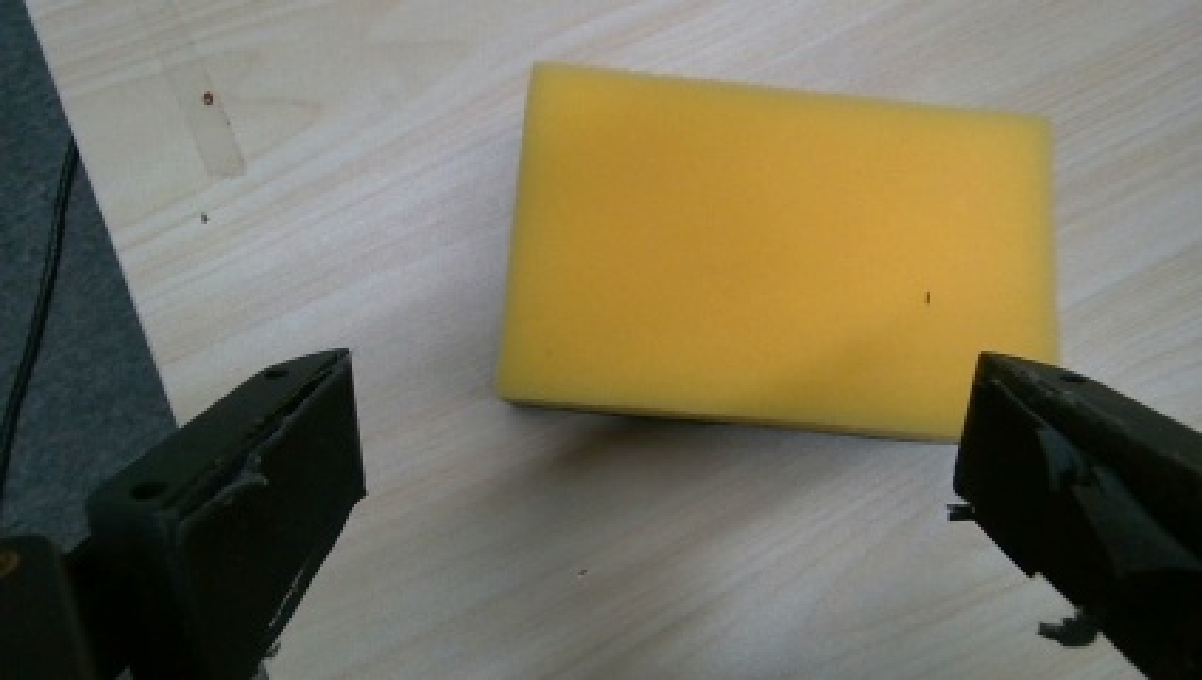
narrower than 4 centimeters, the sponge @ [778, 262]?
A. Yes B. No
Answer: B. No
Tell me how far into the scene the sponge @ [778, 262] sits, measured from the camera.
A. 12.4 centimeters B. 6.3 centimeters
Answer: A. 12.4 centimeters
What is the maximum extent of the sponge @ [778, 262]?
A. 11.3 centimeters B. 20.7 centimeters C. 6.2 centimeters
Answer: A. 11.3 centimeters
